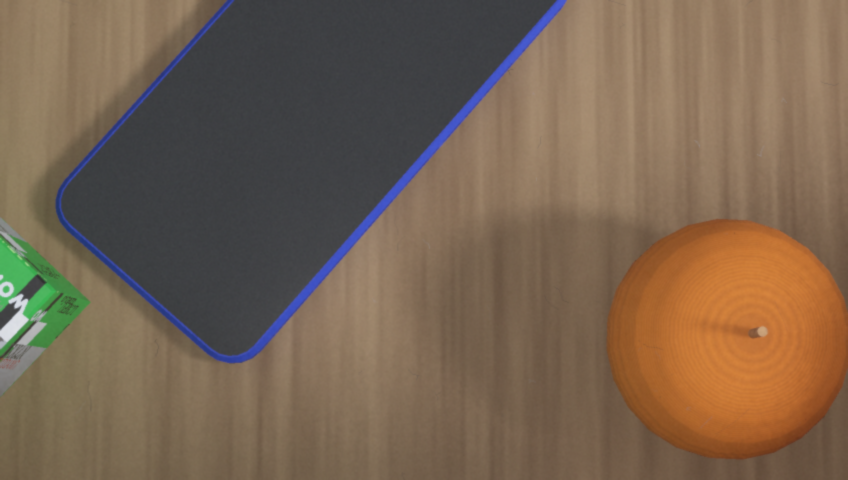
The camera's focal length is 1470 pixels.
Q1. distance from camera to pixel (264, 301)?
a) 20.6 cm
b) 42.3 cm
A1. b) 42.3 cm

Q2. If I'm looking through this camera, how far away is pixel (395, 28)?
a) 43.2 cm
b) 23.1 cm
A2. a) 43.2 cm

Q3. Report the depth value at pixel (116, 229).
a) 79.0 cm
b) 42.4 cm
c) 147.0 cm
d) 22.8 cm
A3. b) 42.4 cm

Q4. What's the depth to pixel (697, 354)?
a) 37.3 cm
b) 78.2 cm
A4. a) 37.3 cm

Q5. At what distance from the camera does pixel (676, 322) appear?
a) 37.6 cm
b) 20.7 cm
c) 6.3 cm
d) 11.4 cm
A5. a) 37.6 cm

Q6. how far between pixel (395, 28) and pixel (402, 438)
a) 1.2 cm
b) 5.6 cm
c) 12.0 cm
d) 2.6 cm
A6. c) 12.0 cm

Q7. What's the camera's distance to pixel (402, 438)?
a) 23.1 cm
b) 78.9 cm
c) 42.7 cm
A7. c) 42.7 cm

Q8. Guess how far pixel (747, 288) is from the lens.
a) 61.7 cm
b) 101.7 cm
c) 37.4 cm
A8. c) 37.4 cm

